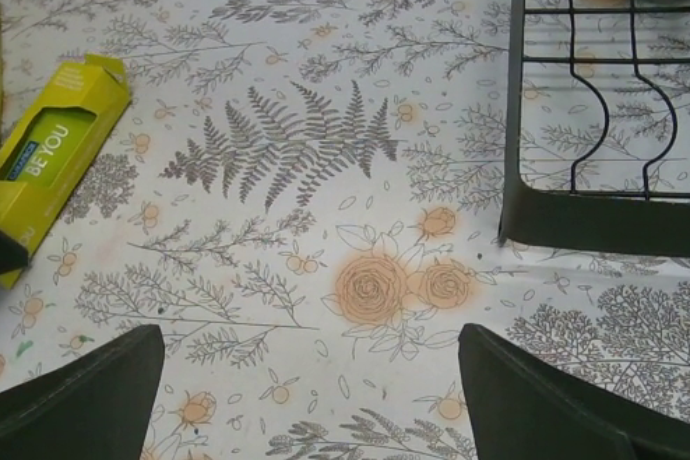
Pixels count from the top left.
- After a pan to centre the yellow toothpaste box at (x=41, y=164) that stops halfway, on which side of centre does the yellow toothpaste box at (x=41, y=164) remain, right or left?
a. right
b. left
- b. left
- Hit the yellow toothpaste box at (x=41, y=164) from its left side, as seen in the image: would it move toward the picture's middle?
a. yes
b. no
- a. yes
